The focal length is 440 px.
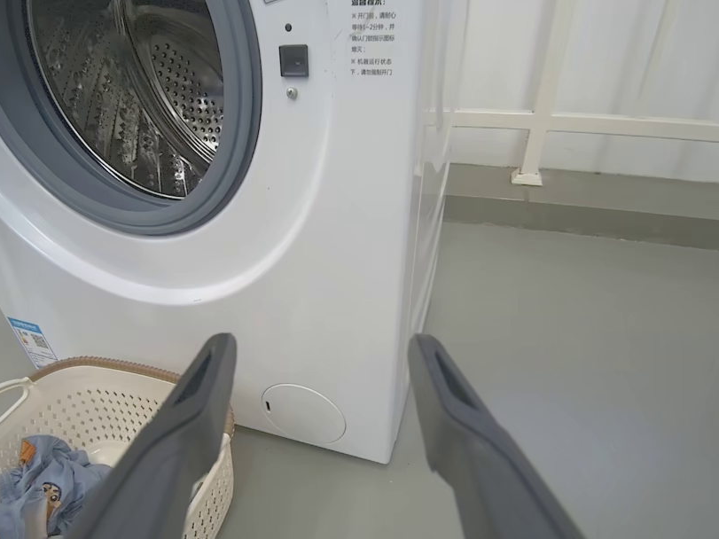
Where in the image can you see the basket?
[7, 392]

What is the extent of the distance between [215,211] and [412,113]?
21.0 cm

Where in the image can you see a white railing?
[628,127]

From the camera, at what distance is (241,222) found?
1.319ft

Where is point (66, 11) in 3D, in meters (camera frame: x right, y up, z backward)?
(-0.375, 0.334, -0.517)

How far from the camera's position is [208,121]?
710mm

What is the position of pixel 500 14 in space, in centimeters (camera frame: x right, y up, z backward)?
(30.4, 55.5, -98.9)

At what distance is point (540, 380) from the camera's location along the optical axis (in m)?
0.677

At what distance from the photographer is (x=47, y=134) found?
1.462ft

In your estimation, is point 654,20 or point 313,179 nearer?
point 313,179

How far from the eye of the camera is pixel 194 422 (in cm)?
6.8

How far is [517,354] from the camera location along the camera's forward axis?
0.724m

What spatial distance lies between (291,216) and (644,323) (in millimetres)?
698

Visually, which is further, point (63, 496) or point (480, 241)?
point (480, 241)

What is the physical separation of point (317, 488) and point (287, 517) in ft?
0.157

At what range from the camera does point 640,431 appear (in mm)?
601

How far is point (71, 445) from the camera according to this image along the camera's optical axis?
51.9 cm

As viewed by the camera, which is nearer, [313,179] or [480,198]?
[313,179]

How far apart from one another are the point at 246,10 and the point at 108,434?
532 millimetres
